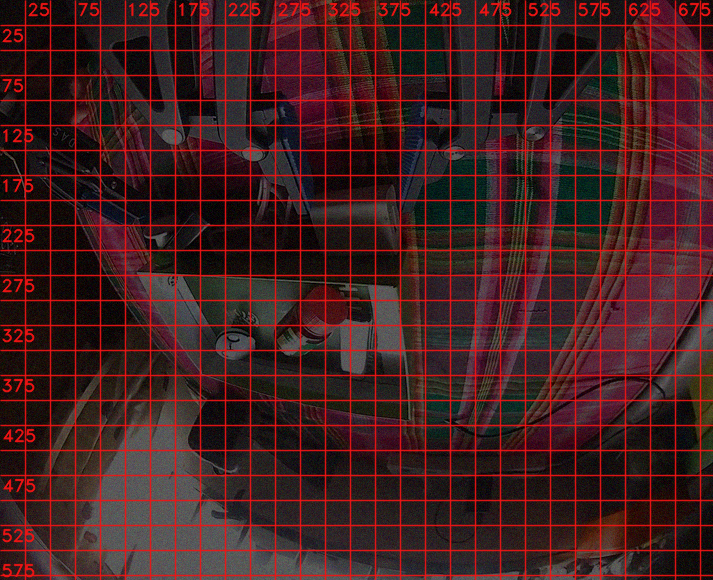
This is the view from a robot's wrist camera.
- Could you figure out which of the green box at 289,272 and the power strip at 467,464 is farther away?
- The power strip
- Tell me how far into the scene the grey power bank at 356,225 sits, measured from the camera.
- 5.0 in
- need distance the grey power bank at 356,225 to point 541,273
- 4.3 in
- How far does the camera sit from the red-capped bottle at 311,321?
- 6.3 in
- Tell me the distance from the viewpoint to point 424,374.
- 8.5 in
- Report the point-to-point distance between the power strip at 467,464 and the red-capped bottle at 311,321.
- 14.0 in
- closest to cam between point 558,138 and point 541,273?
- Point 558,138
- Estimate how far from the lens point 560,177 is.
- 3.9 in
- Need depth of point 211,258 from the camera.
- 6.9 in
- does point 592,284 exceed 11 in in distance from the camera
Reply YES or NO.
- NO
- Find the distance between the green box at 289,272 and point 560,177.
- 5.9 in
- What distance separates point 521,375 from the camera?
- 7.4 in
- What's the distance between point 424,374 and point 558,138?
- 7.7 in
